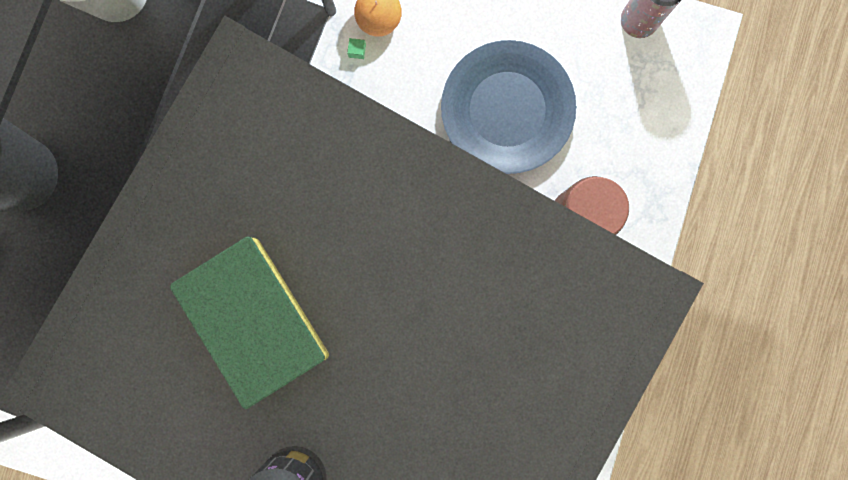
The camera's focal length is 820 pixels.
closer: the sponge at pixel (249, 321) or the plate at pixel (509, 105): sponge
the point at (526, 146) observed depth (inches): 43.2
the block at pixel (356, 48) distance from lens (inches): 43.1
measured depth of the point at (644, 7) (inches): 39.8
additional distance the point at (829, 205) beyond the point at (46, 144) (inches): 44.9
the point at (644, 7) to the block at pixel (356, 48) straight line (inches): 14.6
viewer distance to the point at (644, 416) (inches): 70.6
